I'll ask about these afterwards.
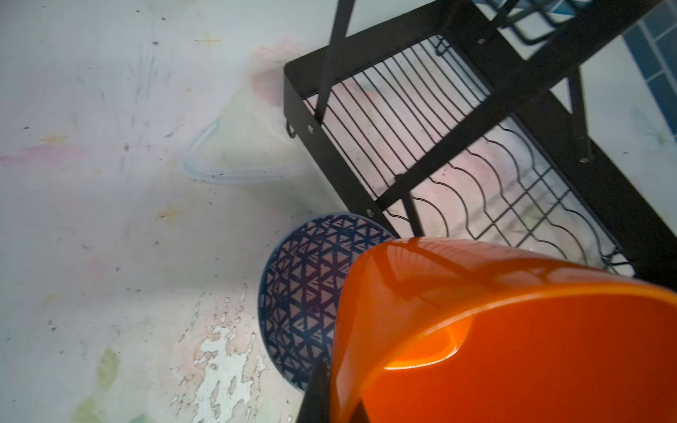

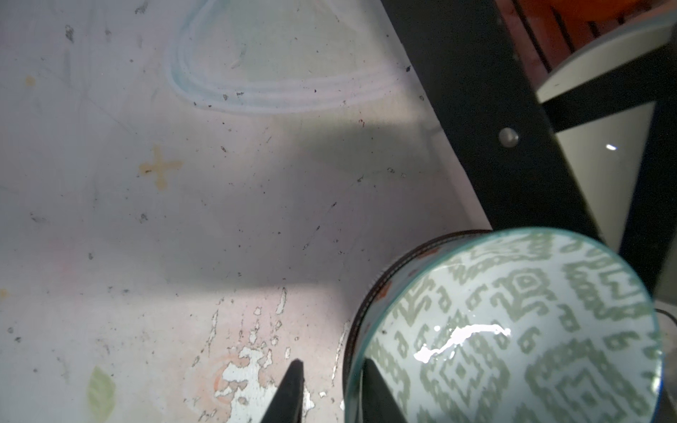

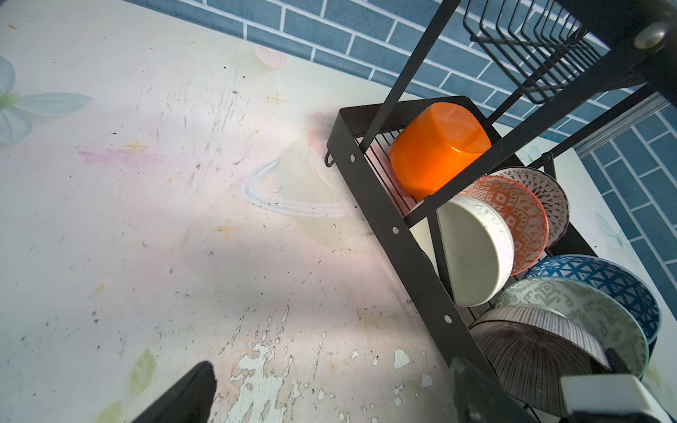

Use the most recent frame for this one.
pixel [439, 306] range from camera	23.4 centimeters
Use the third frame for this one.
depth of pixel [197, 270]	22.9 centimeters
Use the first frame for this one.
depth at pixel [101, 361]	18.9 centimeters
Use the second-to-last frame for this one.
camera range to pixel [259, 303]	14.8 centimeters
